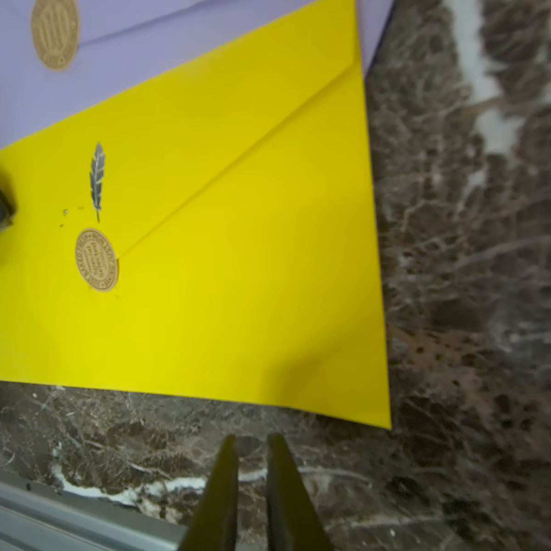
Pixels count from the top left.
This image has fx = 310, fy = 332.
1. need to line the fingers up with the round gold seal near (x=98, y=260), which way, left or right?
Left
2. Fingertips to the silver feather sticker near (x=98, y=182), what's the distance?
About 10.8 cm
3. Which way in the onboard image, up or down, gets the tool pointing at the round gold seal near (x=98, y=260)?
Up
